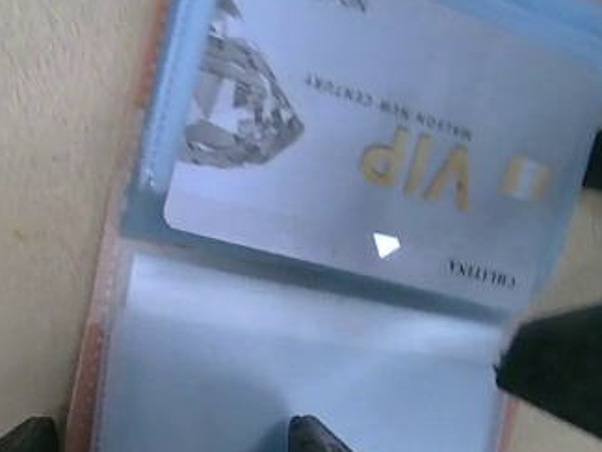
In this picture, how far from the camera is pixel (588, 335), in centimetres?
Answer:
The camera is 10.9 cm from pixel (588, 335).
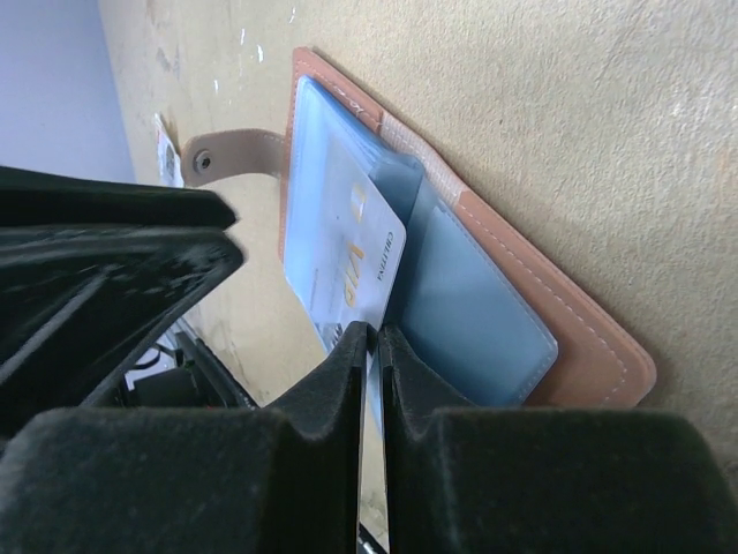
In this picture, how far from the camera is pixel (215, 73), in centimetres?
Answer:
The camera is 25.9 cm from pixel (215, 73).
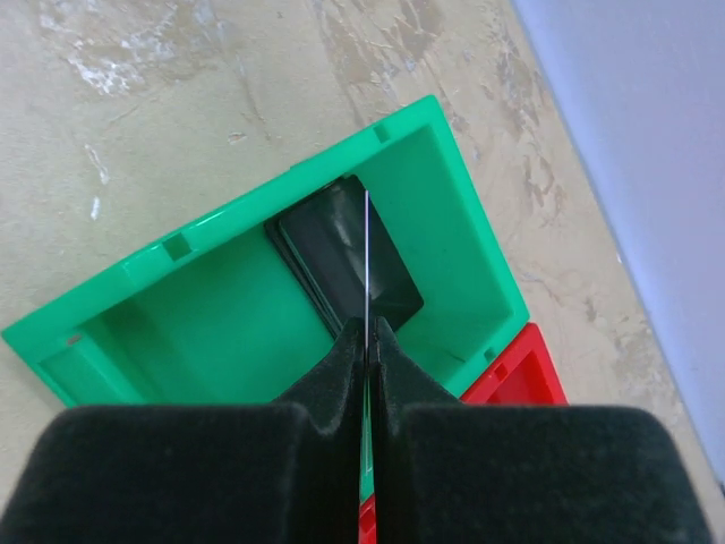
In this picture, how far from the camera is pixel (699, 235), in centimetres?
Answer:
The camera is 38.9 cm from pixel (699, 235).
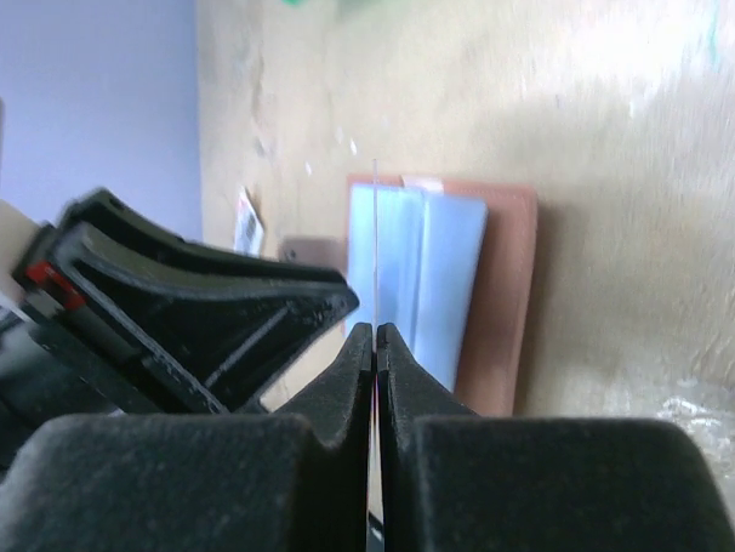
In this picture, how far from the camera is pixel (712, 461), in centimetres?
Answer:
The camera is 12.8 cm from pixel (712, 461).
